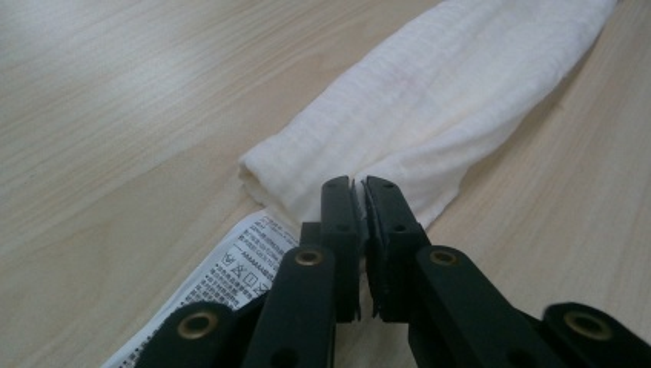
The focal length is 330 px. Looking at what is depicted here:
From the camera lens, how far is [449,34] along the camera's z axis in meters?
0.172

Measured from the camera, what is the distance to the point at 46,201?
0.406ft

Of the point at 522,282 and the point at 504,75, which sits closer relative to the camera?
the point at 522,282

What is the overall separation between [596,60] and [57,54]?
0.283 m

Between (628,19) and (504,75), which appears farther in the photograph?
(628,19)

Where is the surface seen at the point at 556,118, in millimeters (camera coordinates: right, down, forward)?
(108, -31, 154)

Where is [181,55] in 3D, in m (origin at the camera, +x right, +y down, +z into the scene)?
(-0.074, -0.066, 0.170)

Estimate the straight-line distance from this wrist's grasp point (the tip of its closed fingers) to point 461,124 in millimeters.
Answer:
55

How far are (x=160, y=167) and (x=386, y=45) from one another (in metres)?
0.121

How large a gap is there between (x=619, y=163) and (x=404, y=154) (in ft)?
0.337

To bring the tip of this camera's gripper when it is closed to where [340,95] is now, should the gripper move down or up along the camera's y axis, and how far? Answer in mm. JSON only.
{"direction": "up", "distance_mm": 45}

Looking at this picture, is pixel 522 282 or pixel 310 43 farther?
pixel 310 43

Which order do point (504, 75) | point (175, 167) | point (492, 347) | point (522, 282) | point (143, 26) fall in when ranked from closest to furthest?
point (492, 347)
point (522, 282)
point (175, 167)
point (504, 75)
point (143, 26)

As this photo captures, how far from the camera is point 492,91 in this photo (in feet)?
0.493

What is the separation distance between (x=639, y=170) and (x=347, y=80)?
13.0 centimetres

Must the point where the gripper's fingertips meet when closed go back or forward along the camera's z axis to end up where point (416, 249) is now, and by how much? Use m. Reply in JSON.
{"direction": "back", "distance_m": 0.038}

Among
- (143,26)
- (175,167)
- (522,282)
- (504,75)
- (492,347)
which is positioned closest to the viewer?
(492,347)

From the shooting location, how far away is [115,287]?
10.8 centimetres

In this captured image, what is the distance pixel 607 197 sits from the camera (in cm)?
13.3

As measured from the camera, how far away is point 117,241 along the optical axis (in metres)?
0.116

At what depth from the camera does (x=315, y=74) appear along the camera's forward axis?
0.165m

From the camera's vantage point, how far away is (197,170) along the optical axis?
0.133 meters

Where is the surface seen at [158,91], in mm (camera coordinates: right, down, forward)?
(-78, -44, 156)

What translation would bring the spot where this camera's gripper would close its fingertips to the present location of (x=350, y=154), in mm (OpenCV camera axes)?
(-1, -18, 6)

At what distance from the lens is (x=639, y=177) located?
0.453 ft

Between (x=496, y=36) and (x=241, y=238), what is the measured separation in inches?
6.56

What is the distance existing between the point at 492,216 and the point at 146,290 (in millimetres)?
125
